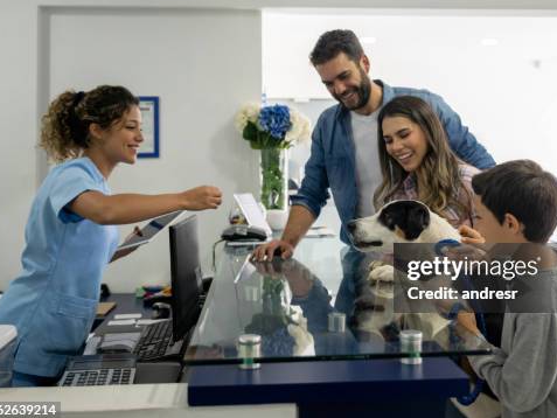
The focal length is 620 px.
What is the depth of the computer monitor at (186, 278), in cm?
174.9
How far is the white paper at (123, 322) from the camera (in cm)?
239.8
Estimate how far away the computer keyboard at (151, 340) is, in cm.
189.3
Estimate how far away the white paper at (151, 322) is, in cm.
238.9
